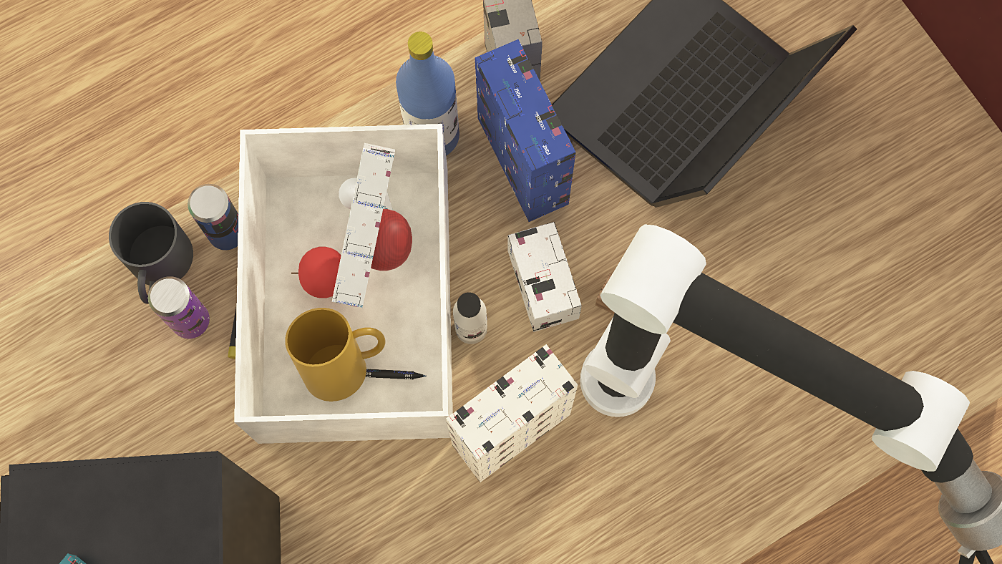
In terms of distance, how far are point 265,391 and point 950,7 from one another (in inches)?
42.25

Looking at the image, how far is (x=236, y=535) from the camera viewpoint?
1.522 metres

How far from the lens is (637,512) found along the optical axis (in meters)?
1.837

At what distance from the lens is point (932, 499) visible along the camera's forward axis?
2.448 meters

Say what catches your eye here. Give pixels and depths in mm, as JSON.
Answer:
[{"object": "bottle", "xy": [428, 89], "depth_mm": 1763}, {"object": "can", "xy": [178, 307], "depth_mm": 1774}]

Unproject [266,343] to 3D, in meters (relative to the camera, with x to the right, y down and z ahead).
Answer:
(-0.318, 0.083, 1.896)

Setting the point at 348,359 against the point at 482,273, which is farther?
the point at 482,273

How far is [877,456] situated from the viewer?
1856 millimetres

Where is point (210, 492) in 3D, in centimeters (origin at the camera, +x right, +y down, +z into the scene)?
(-30.2, 21.9, 145.7)

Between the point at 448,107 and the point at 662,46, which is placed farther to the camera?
the point at 662,46

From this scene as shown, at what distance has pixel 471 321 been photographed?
5.886 ft

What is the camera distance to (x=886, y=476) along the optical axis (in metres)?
2.459

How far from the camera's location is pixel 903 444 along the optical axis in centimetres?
148.4

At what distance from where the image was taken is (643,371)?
1685mm

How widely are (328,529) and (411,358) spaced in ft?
0.823

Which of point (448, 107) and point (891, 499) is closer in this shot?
point (448, 107)

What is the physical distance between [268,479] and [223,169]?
36.25 inches

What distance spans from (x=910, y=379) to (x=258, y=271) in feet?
2.794
